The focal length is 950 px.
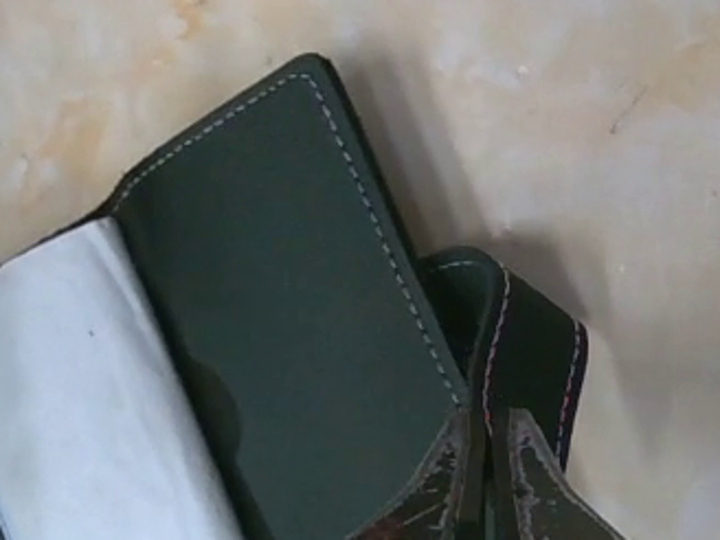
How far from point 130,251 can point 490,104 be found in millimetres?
88

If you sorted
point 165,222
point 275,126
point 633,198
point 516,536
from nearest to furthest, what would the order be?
point 516,536 < point 633,198 < point 275,126 < point 165,222

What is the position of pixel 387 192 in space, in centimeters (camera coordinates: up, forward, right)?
(1.4, 17.1, 0.6)

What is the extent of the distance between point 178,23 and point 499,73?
77mm

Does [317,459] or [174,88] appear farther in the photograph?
[174,88]

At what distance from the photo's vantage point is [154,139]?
220 mm

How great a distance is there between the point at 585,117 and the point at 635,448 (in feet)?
0.197

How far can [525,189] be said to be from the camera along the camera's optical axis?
0.562 feet

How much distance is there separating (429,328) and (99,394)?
9.0 cm

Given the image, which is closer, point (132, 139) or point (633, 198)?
point (633, 198)

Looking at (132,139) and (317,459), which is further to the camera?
(132,139)

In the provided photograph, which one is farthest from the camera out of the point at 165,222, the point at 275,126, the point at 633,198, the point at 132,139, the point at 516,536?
the point at 132,139

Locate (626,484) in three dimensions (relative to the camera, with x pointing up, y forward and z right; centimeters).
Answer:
(-3.9, 16.8, 4.9)

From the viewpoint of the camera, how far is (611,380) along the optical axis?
0.547ft

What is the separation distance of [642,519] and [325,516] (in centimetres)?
6.3

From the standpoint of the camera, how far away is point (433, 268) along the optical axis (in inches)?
6.69

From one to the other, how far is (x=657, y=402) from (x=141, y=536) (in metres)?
0.122

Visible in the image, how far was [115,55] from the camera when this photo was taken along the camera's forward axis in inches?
8.79

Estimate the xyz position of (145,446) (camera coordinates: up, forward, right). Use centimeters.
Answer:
(-3.9, 21.8, -4.6)

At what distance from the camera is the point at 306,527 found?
7.71 inches

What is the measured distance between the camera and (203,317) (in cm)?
20.2

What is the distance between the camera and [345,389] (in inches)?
7.18

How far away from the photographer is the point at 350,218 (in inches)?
6.86
